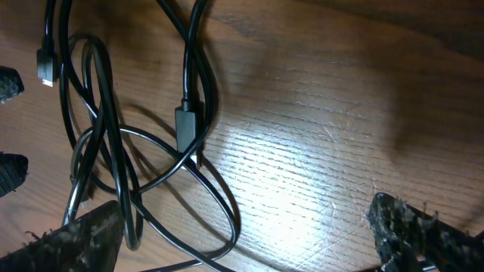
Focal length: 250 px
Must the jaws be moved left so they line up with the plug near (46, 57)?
Yes

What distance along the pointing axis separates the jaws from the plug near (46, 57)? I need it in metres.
Projected onto the approach axis, the distance from the fingertips to the plug near (46, 57) comes to 0.094 metres.

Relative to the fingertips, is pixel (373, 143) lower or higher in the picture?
In the picture, pixel (373, 143) appears higher than the fingertips.

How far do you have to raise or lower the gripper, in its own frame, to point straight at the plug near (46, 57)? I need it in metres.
The TCP, moving up or down in the gripper frame to center on the plug near (46, 57), needs to go 0.052 metres up.

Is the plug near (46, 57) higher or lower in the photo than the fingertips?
In the photo, the plug near (46, 57) appears higher than the fingertips.

